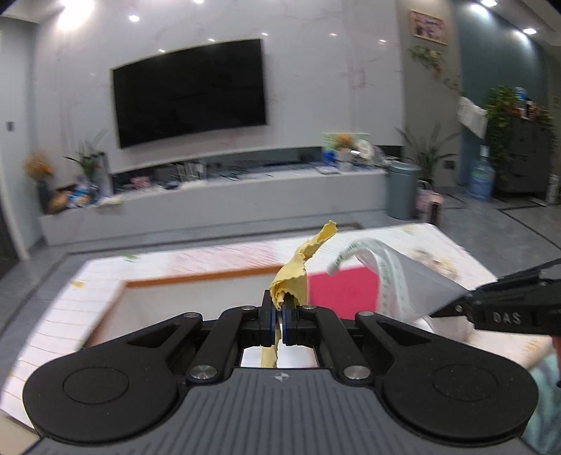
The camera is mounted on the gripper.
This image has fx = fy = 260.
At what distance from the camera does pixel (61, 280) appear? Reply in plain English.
In this image, the depth of pixel (61, 280) is roughly 130.4 cm.
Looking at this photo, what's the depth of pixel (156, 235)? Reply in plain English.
Pixel (156, 235) has a depth from the camera of 183.7 cm.
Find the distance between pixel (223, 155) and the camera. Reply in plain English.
Pixel (223, 155) is at a depth of 193.9 cm.
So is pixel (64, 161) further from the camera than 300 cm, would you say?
no
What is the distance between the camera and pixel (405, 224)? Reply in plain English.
In this image, the depth of pixel (405, 224) is roughly 174.0 cm.
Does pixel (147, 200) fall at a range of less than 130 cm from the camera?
no
